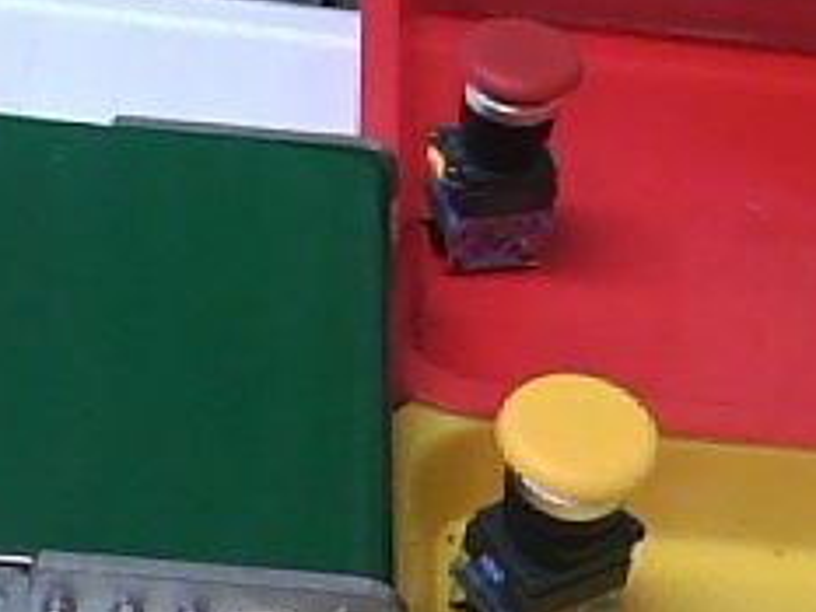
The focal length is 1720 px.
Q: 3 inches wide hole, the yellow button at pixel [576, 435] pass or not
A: Yes.
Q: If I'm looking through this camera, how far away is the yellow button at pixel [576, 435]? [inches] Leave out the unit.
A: 15.7
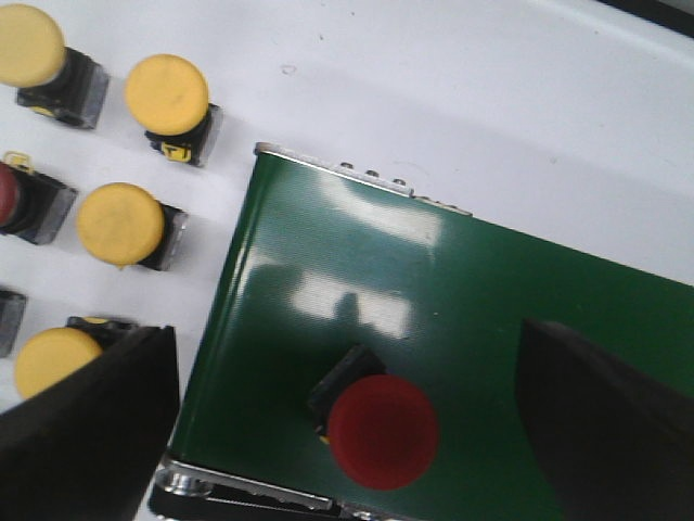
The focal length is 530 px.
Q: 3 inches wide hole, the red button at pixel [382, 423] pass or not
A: Yes.
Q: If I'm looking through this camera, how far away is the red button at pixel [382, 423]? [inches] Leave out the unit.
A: 7.1
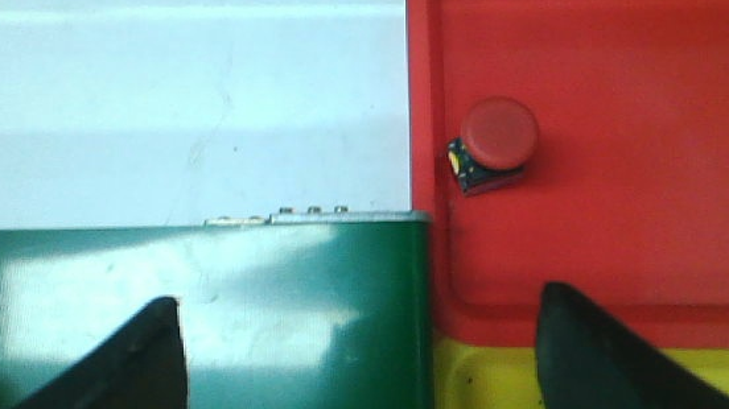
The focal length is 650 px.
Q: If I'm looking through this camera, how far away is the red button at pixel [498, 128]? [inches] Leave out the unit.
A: 12.5
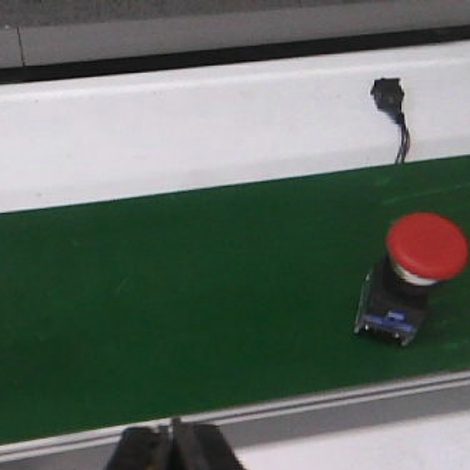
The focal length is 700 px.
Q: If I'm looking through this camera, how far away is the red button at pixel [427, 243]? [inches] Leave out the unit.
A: 13.5
